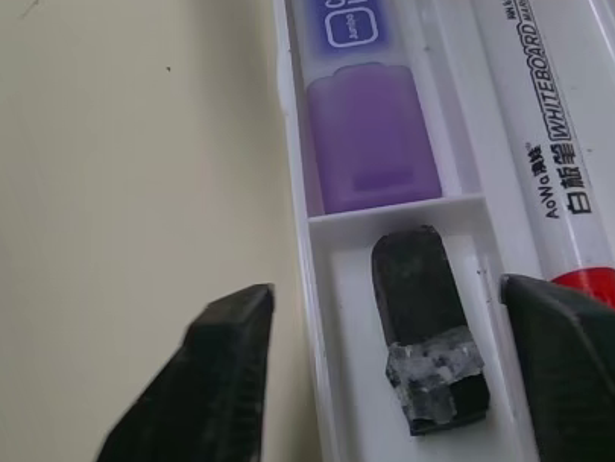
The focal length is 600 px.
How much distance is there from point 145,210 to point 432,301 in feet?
0.242

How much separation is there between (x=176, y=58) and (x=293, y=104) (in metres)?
0.041

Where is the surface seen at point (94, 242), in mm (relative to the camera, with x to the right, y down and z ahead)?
(-51, 3, 145)

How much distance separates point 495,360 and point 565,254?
0.026m

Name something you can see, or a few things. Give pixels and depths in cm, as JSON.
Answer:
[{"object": "small dark grey stub", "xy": [430, 350], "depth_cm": 10.9}]

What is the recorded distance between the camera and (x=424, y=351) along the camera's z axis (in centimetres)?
10.9

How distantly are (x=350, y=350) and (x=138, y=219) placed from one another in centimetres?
6.0

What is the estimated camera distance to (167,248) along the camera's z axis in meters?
0.141

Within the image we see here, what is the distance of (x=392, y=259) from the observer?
119mm

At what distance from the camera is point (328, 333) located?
0.127 m

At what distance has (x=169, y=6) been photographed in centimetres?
17.4

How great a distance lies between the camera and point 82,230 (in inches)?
5.78

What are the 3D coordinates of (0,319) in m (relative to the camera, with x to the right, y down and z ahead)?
(-0.071, 0.021, 0.140)

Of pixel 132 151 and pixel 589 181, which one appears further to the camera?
pixel 132 151

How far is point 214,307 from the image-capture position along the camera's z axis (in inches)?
4.04

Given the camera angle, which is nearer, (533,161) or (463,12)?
(533,161)

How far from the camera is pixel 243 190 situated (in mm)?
146
